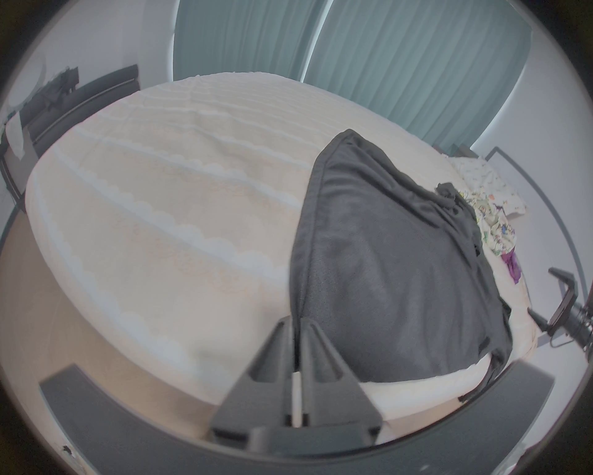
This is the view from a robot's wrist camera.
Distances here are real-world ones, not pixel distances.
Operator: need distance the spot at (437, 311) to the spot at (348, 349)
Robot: About 12.2 centimetres.
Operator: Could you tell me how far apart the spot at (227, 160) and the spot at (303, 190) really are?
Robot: About 9.5 centimetres.
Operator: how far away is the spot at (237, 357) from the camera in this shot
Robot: About 7.8 centimetres.
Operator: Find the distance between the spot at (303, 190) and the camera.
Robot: About 16.9 centimetres.
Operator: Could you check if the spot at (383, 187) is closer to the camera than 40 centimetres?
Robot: Yes.
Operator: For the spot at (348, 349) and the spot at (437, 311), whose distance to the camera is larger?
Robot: The spot at (437, 311).
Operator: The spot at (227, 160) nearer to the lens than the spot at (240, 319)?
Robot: No.
